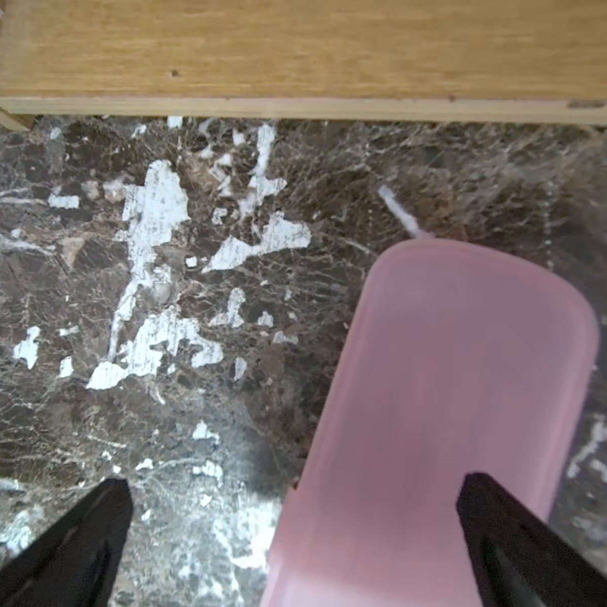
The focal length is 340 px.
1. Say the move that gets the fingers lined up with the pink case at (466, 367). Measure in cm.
right 6.6cm and up 1.1cm
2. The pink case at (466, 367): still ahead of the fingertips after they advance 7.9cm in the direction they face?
nope
